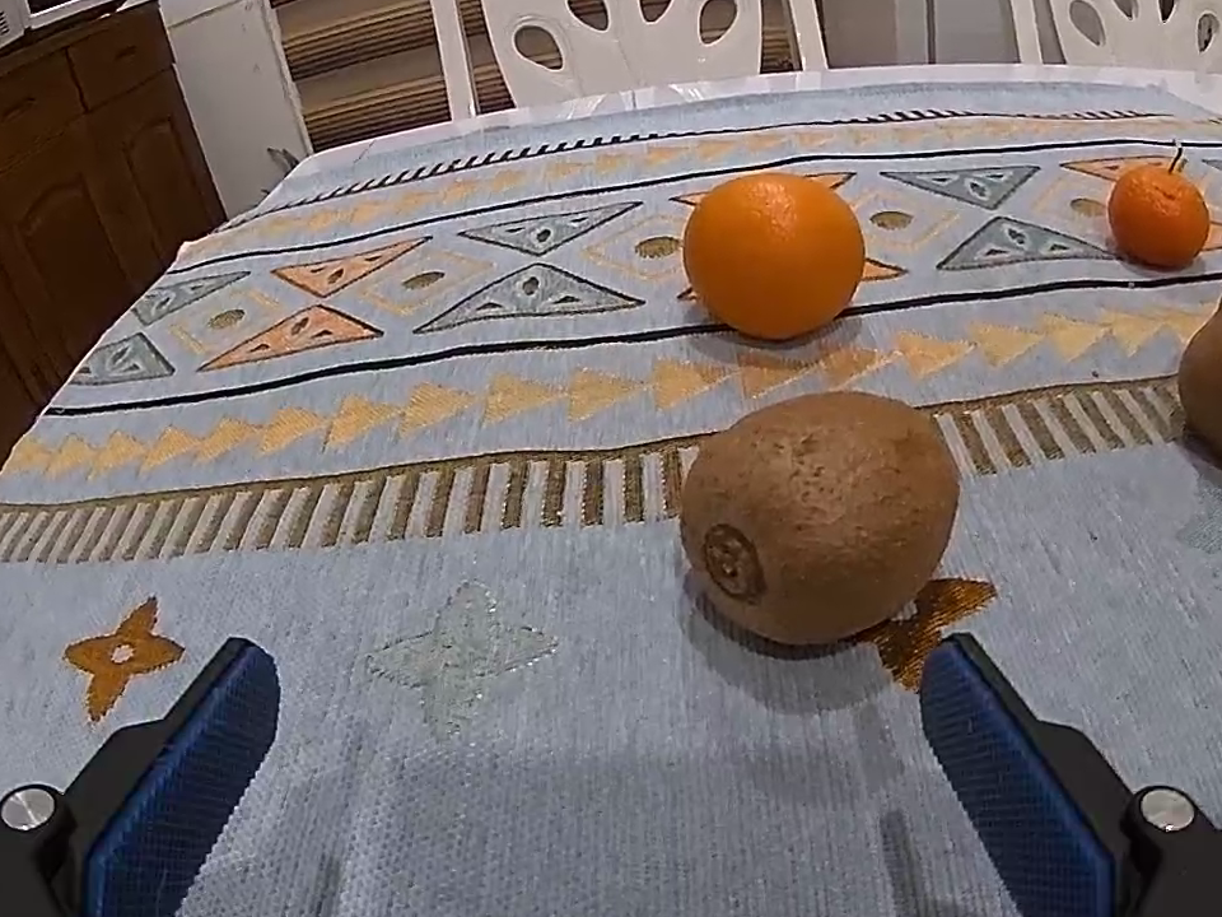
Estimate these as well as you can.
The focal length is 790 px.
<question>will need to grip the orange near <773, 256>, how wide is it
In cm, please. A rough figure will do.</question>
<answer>The orange near <773, 256> is roughly 6 centimetres across.</answer>
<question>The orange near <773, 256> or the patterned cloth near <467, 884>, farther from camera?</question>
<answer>Given the orange near <773, 256> and the patterned cloth near <467, 884>, the farther one from the lens is the orange.</answer>
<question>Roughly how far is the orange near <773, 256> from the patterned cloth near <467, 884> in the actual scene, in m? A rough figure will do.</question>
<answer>The estimated distance from the patterned cloth near <467, 884> to the orange near <773, 256> is 0.19 metres.</answer>
